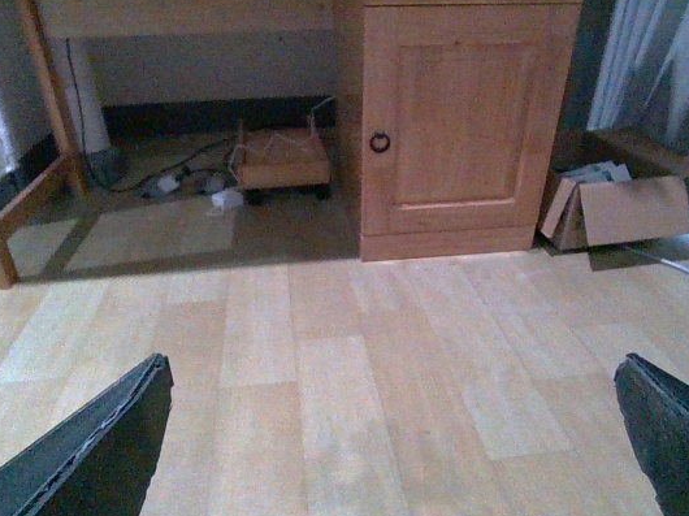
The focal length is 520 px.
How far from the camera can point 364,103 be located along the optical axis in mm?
1010

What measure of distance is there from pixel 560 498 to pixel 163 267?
905 mm

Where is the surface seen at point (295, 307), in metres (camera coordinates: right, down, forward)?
(-0.096, 0.098, 1.029)

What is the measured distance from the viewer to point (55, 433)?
7.6 centimetres

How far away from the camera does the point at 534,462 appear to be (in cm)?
71.1

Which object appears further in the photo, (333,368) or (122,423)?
(333,368)

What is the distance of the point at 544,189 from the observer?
3.806 ft

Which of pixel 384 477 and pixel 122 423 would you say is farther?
pixel 384 477

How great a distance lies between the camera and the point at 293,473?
697mm

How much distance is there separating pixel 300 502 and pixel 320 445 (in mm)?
93

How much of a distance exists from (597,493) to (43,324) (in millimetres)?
986

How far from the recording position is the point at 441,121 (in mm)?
1042

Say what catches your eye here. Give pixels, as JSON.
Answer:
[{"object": "cardboard box", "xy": [619, 206]}]

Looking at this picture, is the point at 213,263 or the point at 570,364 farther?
the point at 213,263

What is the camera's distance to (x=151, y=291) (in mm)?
1086

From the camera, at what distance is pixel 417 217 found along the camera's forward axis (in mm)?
1137

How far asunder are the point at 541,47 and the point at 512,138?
7.09 inches

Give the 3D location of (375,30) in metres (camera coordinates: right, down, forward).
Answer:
(0.056, -0.416, 0.944)
